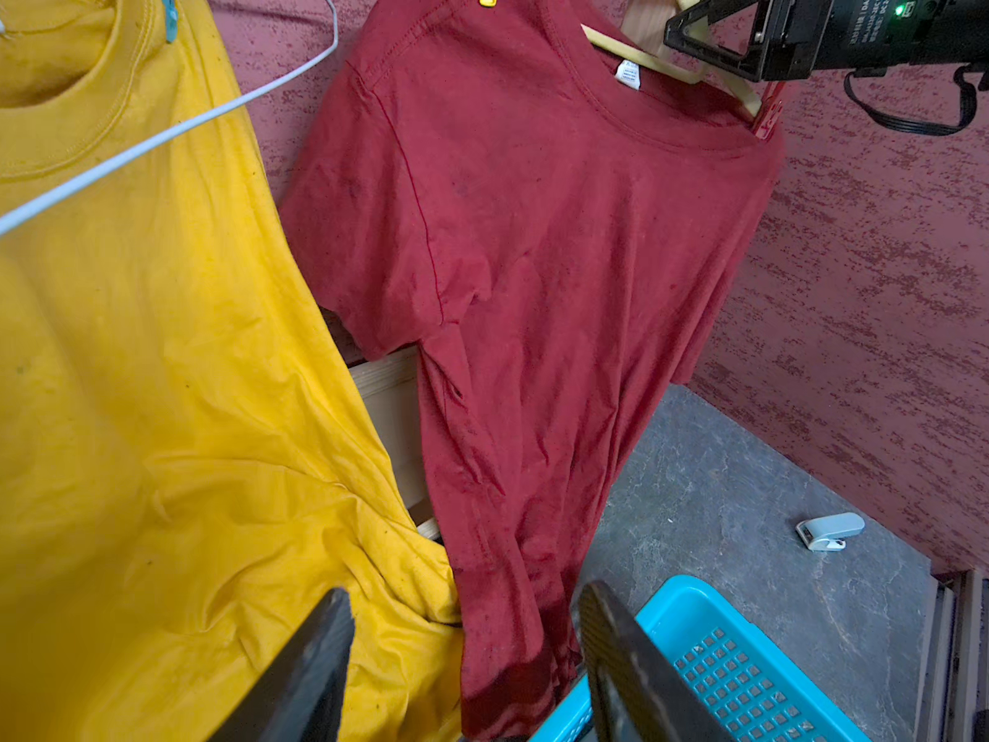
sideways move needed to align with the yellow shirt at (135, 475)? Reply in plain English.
Laterally, the yellow shirt at (135, 475) lies away from the gripper tips by 7.2 in left.
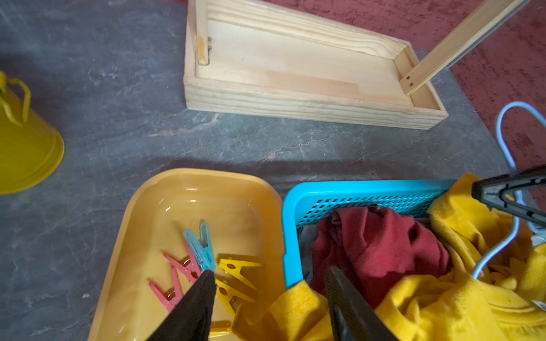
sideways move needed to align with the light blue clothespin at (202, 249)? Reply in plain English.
Laterally, the light blue clothespin at (202, 249) lies away from the gripper tips by 3.3 in left.
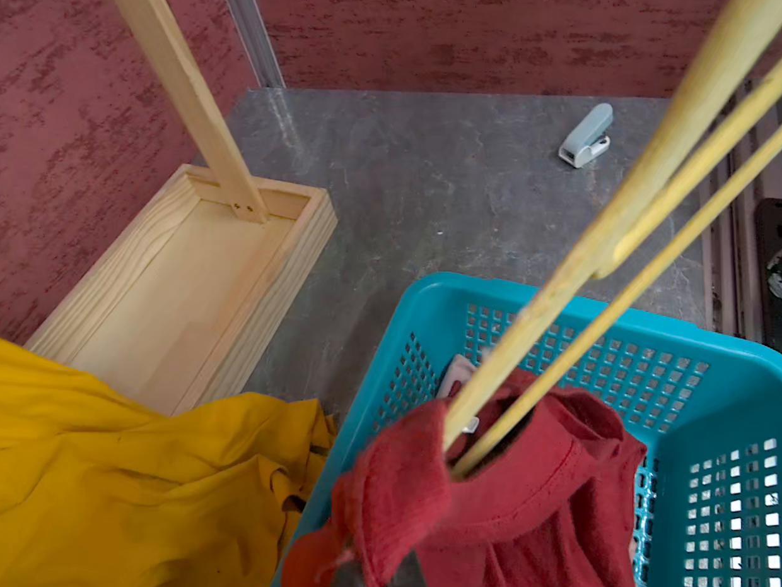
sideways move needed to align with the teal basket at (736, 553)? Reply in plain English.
Laterally, the teal basket at (736, 553) lies away from the gripper tips by 8.4 in right.
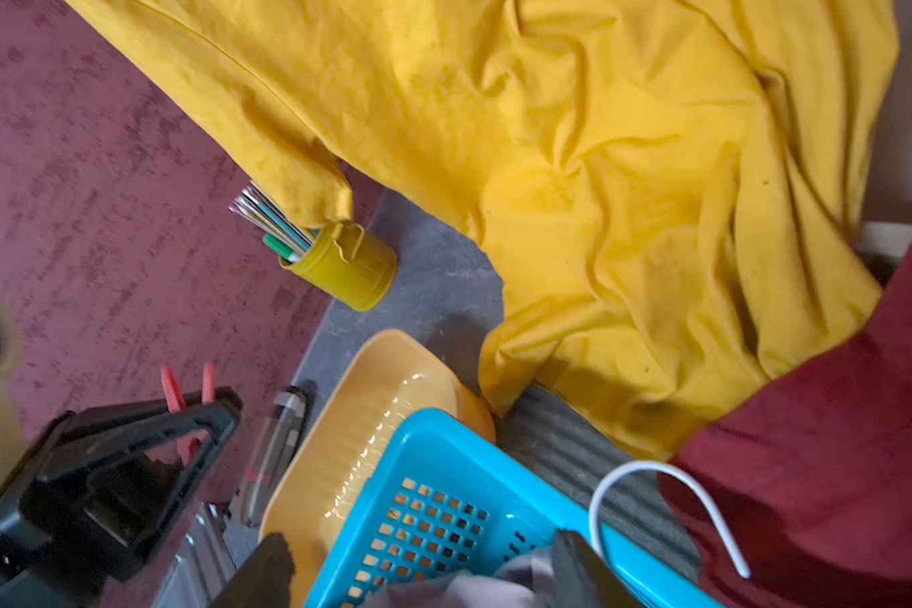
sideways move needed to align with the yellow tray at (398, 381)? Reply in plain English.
Laterally, the yellow tray at (398, 381) lies away from the gripper tips by 0.8 in left.
